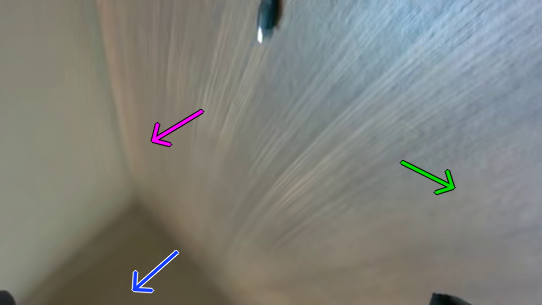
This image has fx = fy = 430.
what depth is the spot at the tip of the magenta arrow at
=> 53.0 cm
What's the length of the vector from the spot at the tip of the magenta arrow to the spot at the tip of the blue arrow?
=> 62.0 cm
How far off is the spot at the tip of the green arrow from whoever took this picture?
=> 21.8 cm
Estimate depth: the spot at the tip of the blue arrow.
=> 101.0 cm
